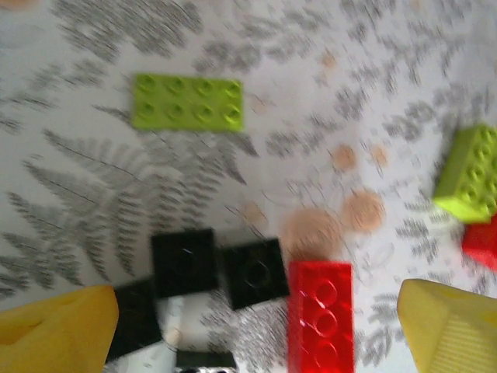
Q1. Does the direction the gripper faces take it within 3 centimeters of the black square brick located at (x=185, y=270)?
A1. no

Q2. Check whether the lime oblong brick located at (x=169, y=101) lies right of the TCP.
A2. no

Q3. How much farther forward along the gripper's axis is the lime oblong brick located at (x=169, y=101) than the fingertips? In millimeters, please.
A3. 106

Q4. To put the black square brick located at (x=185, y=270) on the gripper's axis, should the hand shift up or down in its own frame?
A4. down

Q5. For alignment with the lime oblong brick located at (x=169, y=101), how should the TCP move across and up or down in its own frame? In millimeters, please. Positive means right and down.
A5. -48, -41

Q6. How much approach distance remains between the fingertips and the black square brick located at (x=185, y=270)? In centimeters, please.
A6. 4.7

